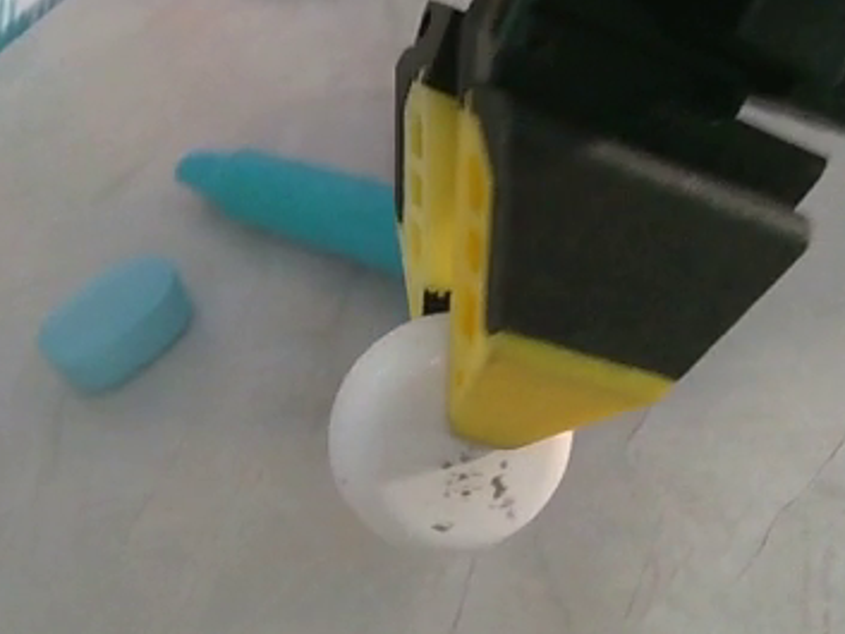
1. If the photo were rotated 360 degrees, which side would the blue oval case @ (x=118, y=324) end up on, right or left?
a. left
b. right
a
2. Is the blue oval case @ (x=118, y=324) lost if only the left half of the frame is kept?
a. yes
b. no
b
